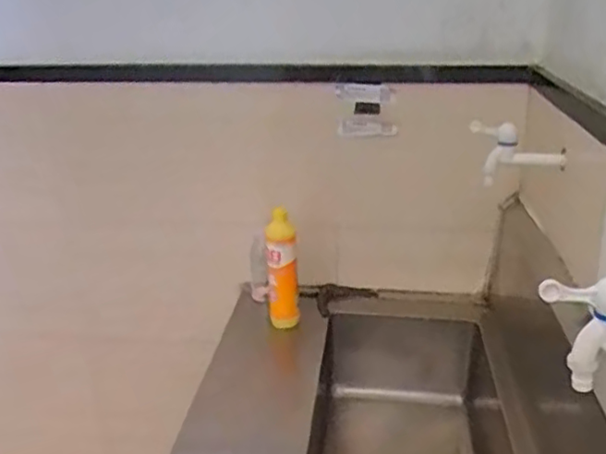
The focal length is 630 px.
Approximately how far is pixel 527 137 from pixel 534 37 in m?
0.169

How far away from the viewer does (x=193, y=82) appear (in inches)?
47.86

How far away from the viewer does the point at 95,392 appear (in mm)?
1691

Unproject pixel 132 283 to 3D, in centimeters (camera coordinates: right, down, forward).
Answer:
(-40.5, 13.5, 150.2)

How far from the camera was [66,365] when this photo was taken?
1.643 meters

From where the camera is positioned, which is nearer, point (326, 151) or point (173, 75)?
point (173, 75)

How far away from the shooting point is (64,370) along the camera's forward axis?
164.7cm

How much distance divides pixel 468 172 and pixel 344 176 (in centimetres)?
24.6

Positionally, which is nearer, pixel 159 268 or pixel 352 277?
pixel 352 277

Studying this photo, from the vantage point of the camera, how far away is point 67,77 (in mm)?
1199

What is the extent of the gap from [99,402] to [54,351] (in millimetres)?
202

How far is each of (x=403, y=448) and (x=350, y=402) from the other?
14.9 centimetres

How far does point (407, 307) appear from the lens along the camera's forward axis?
1.327 meters

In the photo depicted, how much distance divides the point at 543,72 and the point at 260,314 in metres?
0.688

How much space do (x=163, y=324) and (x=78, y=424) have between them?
0.402 metres

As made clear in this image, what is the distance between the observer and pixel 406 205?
120.8 centimetres

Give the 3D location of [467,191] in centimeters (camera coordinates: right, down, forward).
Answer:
(30.5, -6.6, 117.0)

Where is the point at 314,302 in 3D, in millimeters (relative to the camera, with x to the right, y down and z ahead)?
(25, 161, 1346)

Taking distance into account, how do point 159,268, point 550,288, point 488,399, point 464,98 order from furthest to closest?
point 159,268, point 488,399, point 464,98, point 550,288

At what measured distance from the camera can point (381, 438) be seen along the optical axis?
50.82 inches

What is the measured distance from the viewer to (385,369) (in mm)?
1344

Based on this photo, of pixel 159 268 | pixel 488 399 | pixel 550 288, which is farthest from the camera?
pixel 159 268

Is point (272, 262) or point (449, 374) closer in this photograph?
point (272, 262)
